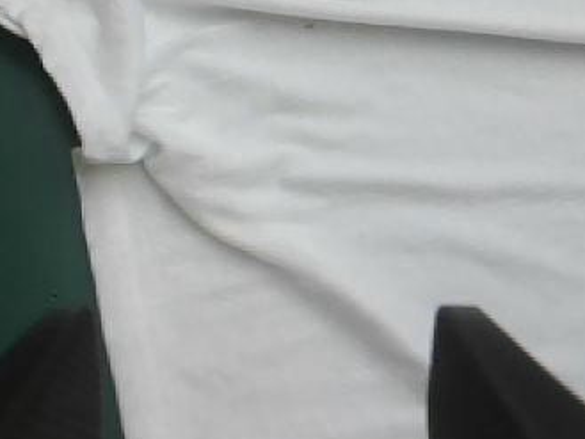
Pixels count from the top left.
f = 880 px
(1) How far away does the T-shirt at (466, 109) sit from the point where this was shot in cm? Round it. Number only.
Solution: 43
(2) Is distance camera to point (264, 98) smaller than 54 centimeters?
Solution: yep
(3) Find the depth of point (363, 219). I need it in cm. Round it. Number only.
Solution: 41
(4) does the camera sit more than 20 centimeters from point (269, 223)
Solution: yep
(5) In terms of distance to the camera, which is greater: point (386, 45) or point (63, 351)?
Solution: point (386, 45)
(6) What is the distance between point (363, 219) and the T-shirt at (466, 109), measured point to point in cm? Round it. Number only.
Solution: 8
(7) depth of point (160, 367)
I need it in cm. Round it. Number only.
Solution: 38
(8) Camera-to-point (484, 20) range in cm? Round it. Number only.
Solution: 43
